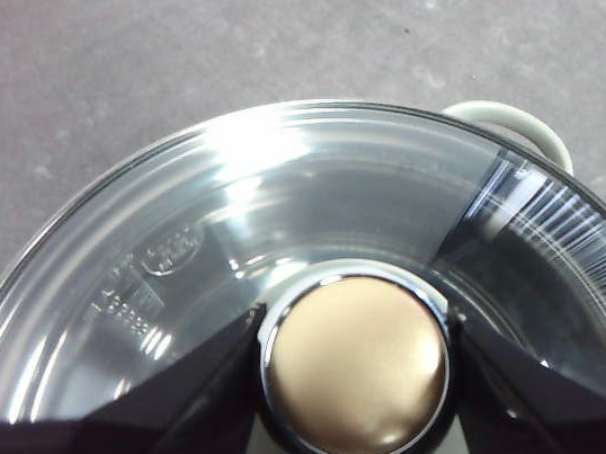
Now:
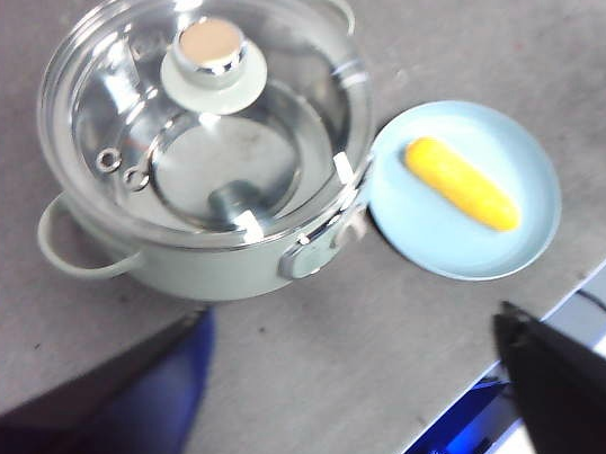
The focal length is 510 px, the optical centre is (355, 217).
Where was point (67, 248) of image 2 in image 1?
out of view
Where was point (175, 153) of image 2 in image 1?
hidden
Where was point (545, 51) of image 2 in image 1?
out of view
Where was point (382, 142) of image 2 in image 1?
hidden
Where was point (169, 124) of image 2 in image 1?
hidden
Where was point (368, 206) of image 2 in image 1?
out of view
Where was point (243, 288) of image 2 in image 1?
out of view
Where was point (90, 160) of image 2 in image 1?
out of view
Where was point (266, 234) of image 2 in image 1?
out of view
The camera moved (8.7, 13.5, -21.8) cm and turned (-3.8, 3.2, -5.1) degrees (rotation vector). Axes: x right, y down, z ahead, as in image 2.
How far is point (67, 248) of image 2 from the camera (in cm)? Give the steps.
In image 1: out of view, so can't triangulate
Depth: about 46.0 cm
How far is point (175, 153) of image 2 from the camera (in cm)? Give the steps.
In image 1: hidden, so can't triangulate
Depth: about 45.9 cm
